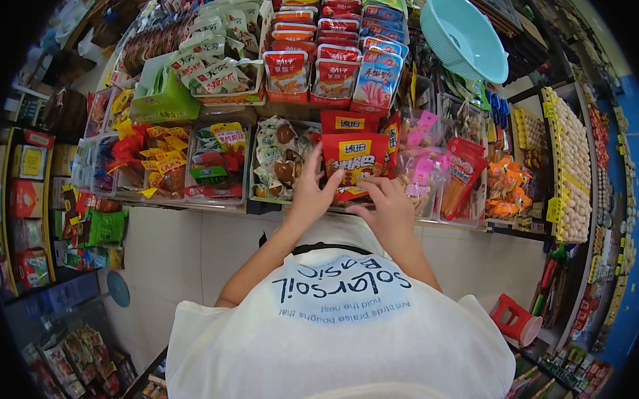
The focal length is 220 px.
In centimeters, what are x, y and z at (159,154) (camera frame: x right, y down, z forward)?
(-40.0, -11.7, 43.5)

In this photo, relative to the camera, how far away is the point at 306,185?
1.197ft

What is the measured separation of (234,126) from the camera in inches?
17.28

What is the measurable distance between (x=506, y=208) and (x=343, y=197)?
17.39 inches

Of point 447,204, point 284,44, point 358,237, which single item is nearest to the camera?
point 284,44

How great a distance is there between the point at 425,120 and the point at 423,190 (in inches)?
6.04

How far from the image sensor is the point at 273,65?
30.8cm

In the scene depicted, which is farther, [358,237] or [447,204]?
[447,204]

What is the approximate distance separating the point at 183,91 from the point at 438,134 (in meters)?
0.57

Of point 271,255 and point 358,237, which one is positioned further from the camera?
point 358,237

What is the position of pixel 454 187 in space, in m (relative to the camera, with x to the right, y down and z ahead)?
(0.356, -0.034, 0.502)

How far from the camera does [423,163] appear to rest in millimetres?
417

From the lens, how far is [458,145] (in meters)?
0.45

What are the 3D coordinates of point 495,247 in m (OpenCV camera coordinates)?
(1.691, 0.443, 1.566)

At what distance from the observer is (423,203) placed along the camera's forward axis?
1.548 feet

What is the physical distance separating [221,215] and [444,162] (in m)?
1.34

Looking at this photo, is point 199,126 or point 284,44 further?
point 199,126

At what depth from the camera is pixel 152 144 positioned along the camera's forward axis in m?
0.50

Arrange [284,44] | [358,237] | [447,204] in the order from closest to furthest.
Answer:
[284,44]
[358,237]
[447,204]

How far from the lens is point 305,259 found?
35.0 cm

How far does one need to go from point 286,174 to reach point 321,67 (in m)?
0.25

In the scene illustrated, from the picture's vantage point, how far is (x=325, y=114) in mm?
422

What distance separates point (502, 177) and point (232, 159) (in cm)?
68.3
